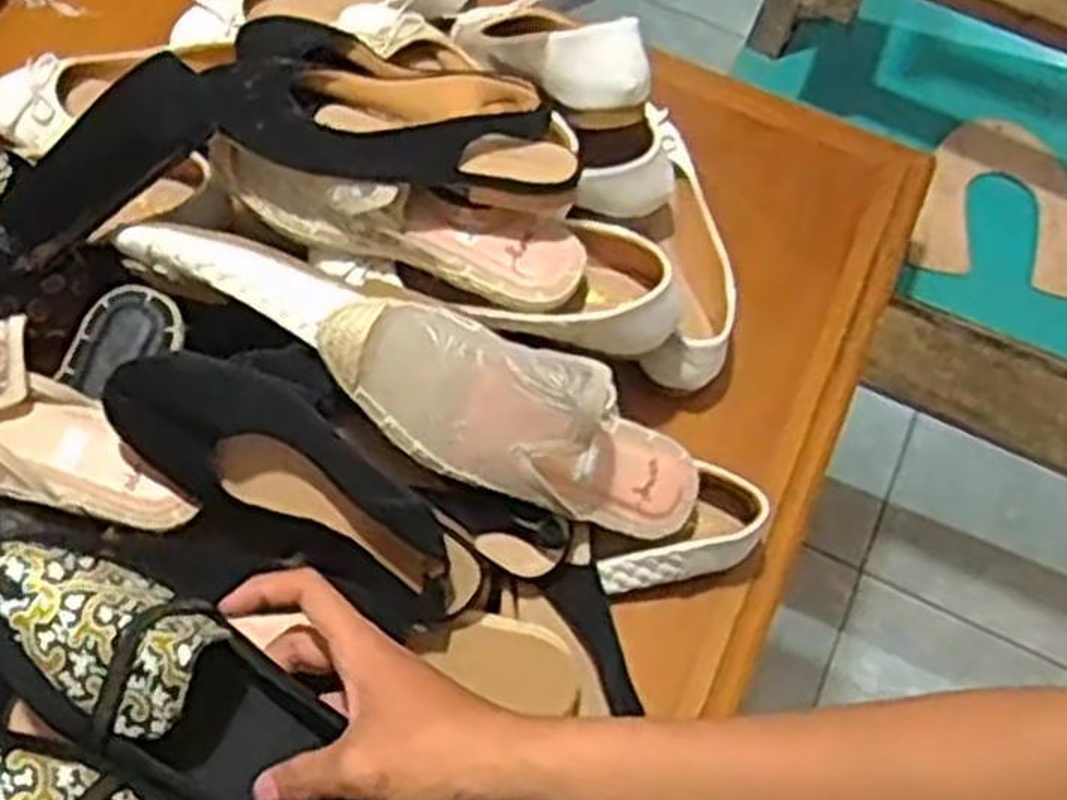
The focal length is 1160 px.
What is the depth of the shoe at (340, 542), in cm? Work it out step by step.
Edge pixels: (107, 380), (449, 580)
Actual size parallel to the image plane ≈ 22.4 cm
Apparent size = √((449 − 107)² + (580 − 380)²) = 396 px
Depth = focal length × actual size ÷ apparent size = 1160 × 22.4 ÷ 396 = 65.6 cm
